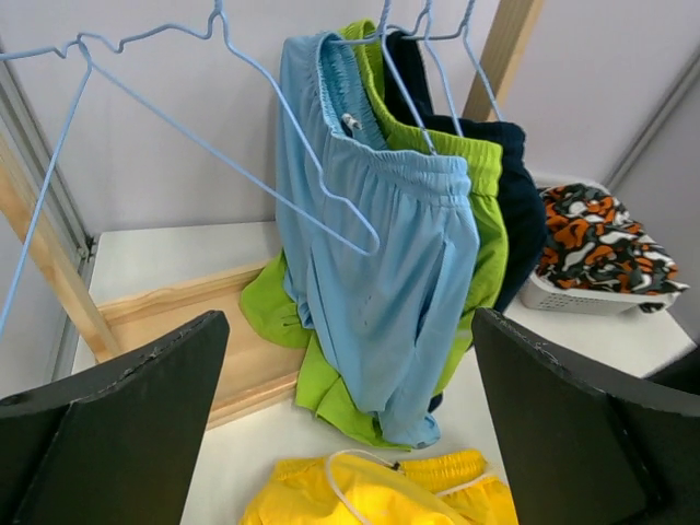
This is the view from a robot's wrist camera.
Question: distance between point column 86, row 275 and point column 625, row 181 in centimeters? Answer in a sentence.
Answer: The vector from point column 86, row 275 to point column 625, row 181 has a length of 120.0 centimetres.

Question: Tell me how far it is between point column 112, row 492 and point column 93, row 439. [centimeters] Answer in a sentence.
Answer: distance from point column 112, row 492 to point column 93, row 439 is roughly 1.4 centimetres

Question: Let me know the depth of point column 513, row 409. [centimeters] Answer in a sentence.
Answer: The distance between the lens and point column 513, row 409 is 11.2 centimetres.

Question: is point column 86, row 275 nearer to camera compared to point column 112, row 492
Yes or no?
Answer: No.

Question: Compared with point column 475, row 168, is point column 625, row 181 farther from the camera? Yes or no?
Answer: Yes.

